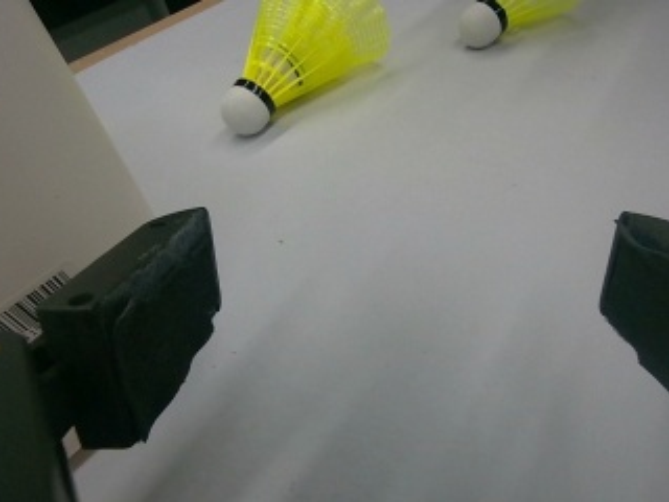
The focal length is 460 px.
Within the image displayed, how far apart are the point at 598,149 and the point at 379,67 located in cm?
15.7

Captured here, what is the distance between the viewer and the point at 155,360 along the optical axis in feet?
0.256

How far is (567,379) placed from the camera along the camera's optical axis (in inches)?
5.21

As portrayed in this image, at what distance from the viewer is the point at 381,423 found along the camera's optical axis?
136 millimetres

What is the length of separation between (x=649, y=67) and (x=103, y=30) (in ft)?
5.960

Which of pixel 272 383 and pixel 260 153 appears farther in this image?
pixel 260 153

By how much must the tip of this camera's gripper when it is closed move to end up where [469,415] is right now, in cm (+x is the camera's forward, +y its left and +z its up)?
(2.2, -1.9, -4.7)

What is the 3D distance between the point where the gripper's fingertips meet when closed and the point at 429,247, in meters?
0.074

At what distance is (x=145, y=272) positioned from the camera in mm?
76

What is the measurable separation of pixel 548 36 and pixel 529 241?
0.195 metres

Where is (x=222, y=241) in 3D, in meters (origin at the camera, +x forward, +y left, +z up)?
(0.211, 0.050, 0.004)

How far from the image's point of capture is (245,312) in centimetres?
17.8

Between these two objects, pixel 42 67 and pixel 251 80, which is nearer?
pixel 42 67

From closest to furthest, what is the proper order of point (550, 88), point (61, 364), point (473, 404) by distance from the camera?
point (61, 364) < point (473, 404) < point (550, 88)

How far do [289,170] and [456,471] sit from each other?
0.542 ft

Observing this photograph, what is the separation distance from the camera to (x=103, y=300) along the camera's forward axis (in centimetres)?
6.8

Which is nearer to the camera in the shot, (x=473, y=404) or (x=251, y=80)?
(x=473, y=404)

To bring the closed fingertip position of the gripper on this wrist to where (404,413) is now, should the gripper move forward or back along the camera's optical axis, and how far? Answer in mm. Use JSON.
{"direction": "forward", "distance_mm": 27}

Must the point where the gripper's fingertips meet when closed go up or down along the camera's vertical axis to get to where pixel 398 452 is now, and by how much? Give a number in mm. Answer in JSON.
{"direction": "down", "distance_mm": 56}

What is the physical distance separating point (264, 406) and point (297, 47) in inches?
7.82

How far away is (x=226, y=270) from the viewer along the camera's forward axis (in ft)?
0.643

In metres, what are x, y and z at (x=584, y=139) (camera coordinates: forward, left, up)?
(0.209, -0.122, 0.055)

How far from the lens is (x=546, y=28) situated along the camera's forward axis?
0.301 metres

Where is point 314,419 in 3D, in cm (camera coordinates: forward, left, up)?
(14.2, 0.6, -5.2)

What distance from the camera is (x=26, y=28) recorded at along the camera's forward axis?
0.107m

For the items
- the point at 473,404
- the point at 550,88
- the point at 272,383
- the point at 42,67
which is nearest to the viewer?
the point at 42,67

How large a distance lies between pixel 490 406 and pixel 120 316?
10.7 centimetres
